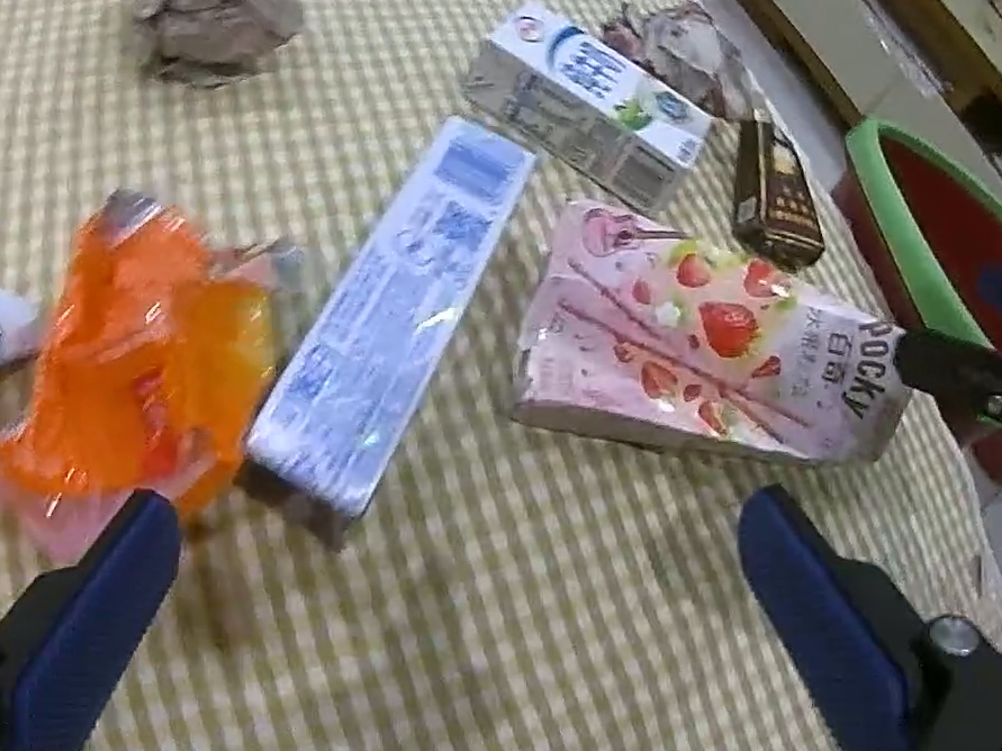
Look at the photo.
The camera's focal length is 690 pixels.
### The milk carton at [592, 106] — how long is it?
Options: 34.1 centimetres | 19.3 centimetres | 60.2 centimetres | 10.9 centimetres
10.9 centimetres

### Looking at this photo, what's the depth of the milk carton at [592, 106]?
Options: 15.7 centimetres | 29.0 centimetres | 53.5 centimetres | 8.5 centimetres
29.0 centimetres

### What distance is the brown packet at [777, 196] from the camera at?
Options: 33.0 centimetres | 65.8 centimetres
33.0 centimetres

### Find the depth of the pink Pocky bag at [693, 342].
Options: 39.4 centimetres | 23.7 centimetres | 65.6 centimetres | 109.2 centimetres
23.7 centimetres

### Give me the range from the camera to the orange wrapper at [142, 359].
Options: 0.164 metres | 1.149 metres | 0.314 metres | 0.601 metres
0.164 metres

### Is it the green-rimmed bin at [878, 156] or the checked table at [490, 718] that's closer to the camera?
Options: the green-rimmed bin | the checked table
the checked table

